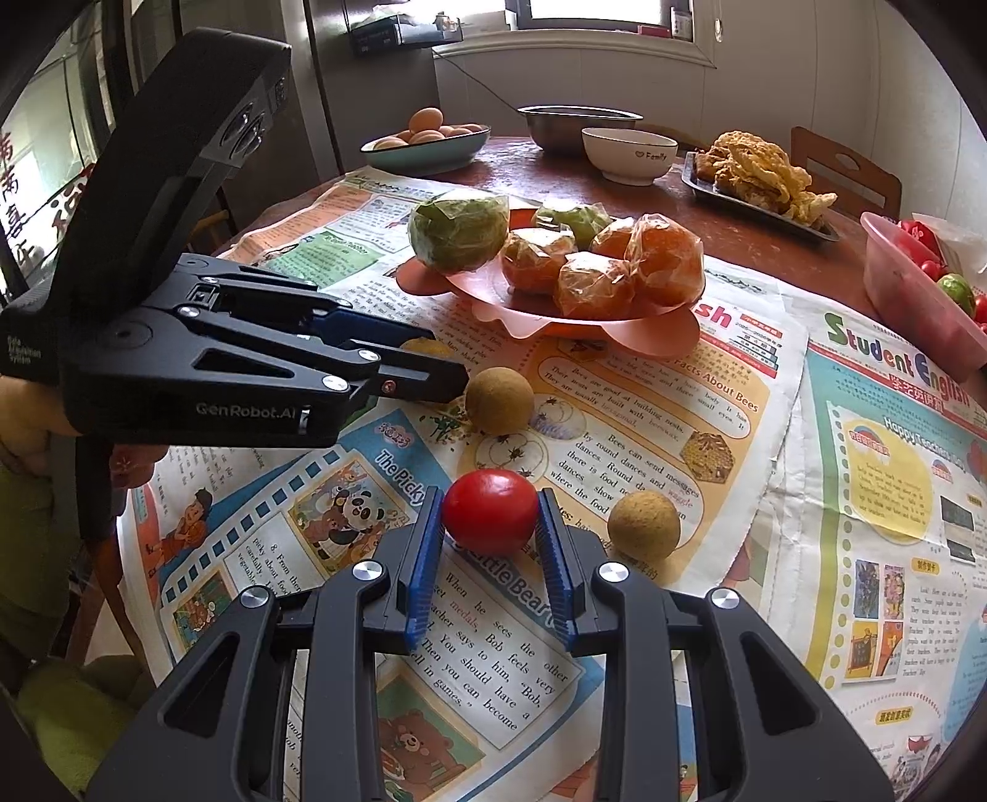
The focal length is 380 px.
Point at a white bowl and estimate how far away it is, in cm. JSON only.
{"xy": [630, 155], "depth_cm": 31.7}
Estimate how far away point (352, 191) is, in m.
0.396
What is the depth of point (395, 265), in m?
0.254
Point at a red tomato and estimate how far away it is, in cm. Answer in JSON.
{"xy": [491, 511], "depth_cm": 10.6}
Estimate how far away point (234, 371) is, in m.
0.081
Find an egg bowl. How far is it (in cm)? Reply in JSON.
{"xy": [426, 145], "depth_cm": 38.0}
